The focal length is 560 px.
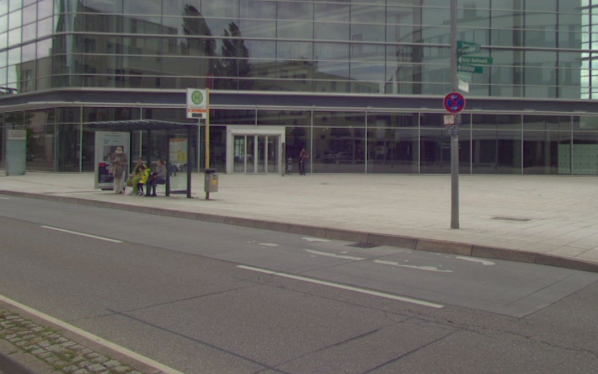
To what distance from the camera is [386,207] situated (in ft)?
42.6

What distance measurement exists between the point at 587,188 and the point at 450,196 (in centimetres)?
583

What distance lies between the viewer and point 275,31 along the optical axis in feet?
115

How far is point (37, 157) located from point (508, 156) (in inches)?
1728

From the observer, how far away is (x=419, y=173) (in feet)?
98.1

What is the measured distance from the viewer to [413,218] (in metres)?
10.7

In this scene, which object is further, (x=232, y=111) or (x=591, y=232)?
(x=232, y=111)

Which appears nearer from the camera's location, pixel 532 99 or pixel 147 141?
pixel 147 141

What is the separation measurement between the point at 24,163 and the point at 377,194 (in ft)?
84.8

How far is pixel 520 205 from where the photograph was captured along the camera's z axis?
1377 centimetres

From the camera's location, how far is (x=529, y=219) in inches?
423

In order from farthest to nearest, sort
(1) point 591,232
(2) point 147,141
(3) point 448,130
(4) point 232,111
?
(3) point 448,130, (4) point 232,111, (2) point 147,141, (1) point 591,232

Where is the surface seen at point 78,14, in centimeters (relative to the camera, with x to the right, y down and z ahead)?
(-1401, -1062, 3484)

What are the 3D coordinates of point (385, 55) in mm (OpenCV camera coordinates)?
(5681, -8385, 36156)

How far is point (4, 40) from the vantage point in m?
39.3

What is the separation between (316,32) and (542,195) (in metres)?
21.7

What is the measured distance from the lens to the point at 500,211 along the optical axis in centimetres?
1240

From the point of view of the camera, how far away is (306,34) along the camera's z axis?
3572cm

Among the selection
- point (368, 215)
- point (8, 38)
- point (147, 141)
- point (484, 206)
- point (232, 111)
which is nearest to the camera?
point (368, 215)

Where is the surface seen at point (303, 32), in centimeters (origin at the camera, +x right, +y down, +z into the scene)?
(29, -964, 3539)

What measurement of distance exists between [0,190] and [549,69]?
139ft

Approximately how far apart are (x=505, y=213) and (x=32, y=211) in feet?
33.6

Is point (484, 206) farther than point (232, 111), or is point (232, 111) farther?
point (232, 111)
